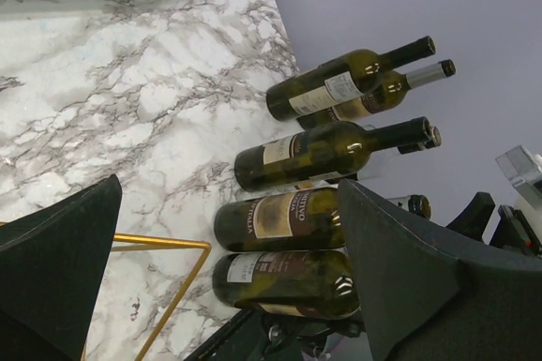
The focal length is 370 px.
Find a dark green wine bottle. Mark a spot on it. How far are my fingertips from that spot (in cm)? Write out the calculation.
Where the fingertips would meet: at (228, 187), depth ~ 14.9 cm
Dark green wine bottle: at (293, 220), depth ~ 43.6 cm
Forward = object depth - fingertip depth = 43.6 - 14.9 = 28.7 cm
Right of the fingertips ~ 6.4 cm
Down from the fingertips ~ 7.6 cm
Total distance = sqrt(forward**2 + right**2 + down**2) = sqrt(28.7**2 + 6.4**2 + 7.6**2) = 30.4 cm
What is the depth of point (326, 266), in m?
0.403
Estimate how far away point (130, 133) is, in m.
0.480
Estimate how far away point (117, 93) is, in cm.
48.0
